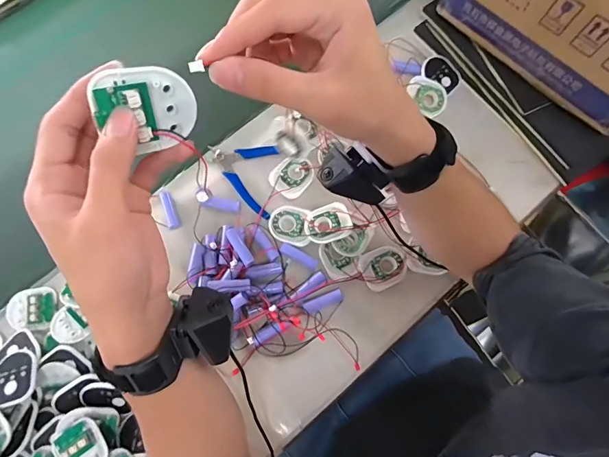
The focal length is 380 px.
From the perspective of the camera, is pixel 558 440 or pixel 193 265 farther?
pixel 193 265

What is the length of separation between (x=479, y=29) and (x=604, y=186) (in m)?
1.034

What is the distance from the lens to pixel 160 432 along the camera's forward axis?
0.322m

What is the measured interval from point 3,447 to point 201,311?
1.030 feet

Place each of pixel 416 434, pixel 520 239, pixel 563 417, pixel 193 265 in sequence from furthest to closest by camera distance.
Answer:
pixel 416 434 > pixel 193 265 > pixel 520 239 > pixel 563 417

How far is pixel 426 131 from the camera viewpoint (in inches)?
10.72

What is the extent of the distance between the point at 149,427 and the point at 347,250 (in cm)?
27.8

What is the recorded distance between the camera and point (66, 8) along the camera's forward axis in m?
0.625

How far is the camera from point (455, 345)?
1.975 ft

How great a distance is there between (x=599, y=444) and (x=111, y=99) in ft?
1.314

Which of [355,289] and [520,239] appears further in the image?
[355,289]

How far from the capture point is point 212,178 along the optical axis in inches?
19.78

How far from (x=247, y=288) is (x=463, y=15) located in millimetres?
443

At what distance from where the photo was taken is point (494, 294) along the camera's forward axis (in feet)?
1.204

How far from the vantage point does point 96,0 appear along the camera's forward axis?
2.088 ft

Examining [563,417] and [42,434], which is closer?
[563,417]

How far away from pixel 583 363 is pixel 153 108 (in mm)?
343

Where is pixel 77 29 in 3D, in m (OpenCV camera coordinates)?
(-0.373, -0.326, 0.630)

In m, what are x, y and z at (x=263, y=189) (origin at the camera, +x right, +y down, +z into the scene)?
(-0.055, -0.051, 0.505)

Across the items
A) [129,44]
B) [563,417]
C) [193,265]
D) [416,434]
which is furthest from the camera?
[129,44]

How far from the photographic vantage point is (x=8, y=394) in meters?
0.403

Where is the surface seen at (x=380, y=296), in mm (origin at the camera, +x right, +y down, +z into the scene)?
(95, 84, 478)

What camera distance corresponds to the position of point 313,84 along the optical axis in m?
0.215
